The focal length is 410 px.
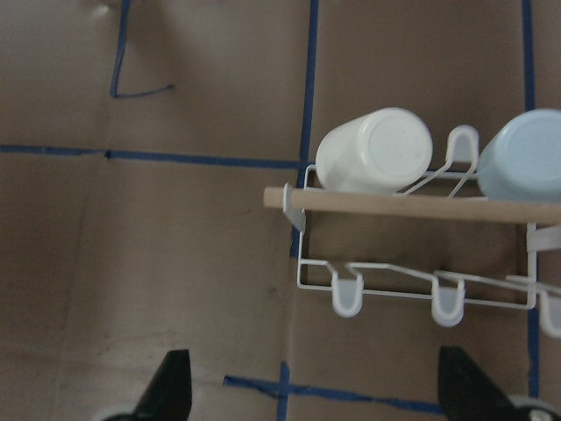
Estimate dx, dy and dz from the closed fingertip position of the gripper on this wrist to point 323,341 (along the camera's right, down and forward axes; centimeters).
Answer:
(3.0, 7.7, 25.9)

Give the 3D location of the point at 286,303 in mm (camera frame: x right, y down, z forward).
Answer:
(4, 98, 430)

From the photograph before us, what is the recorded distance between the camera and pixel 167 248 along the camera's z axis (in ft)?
1.50

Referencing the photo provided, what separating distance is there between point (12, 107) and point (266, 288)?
39.7cm

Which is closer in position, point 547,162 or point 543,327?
point 547,162

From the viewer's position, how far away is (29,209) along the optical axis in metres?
0.49

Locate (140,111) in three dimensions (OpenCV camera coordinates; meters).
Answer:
(-0.170, -0.118, 0.489)

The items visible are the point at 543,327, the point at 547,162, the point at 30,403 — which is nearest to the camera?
the point at 547,162

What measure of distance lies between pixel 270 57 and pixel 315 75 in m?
0.06

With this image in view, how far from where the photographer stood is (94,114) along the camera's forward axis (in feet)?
1.63

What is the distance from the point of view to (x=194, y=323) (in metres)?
0.44

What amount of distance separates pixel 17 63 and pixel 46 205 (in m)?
0.20

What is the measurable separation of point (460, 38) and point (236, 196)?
307 mm

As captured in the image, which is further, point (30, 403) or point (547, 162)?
point (30, 403)

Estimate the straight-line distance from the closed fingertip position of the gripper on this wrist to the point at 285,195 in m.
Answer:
0.12

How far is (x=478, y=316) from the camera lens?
1.323ft

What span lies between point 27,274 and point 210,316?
0.23 metres

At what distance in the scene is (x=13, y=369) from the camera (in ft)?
1.50

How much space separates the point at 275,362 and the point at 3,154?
0.42 m

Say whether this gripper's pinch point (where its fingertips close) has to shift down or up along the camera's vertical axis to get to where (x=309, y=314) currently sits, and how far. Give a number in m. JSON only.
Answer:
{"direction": "down", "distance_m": 0.051}

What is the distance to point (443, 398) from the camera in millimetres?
142

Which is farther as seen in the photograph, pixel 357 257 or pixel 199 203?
pixel 199 203

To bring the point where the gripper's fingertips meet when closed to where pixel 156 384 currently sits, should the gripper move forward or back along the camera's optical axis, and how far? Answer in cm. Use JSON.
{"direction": "back", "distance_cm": 4.0}

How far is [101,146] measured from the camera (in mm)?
489

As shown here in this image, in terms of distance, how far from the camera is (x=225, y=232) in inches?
17.77

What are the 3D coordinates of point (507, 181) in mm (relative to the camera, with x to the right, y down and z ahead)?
(156, -21, 284)

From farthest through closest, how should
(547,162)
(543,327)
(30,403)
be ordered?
(30,403) → (543,327) → (547,162)
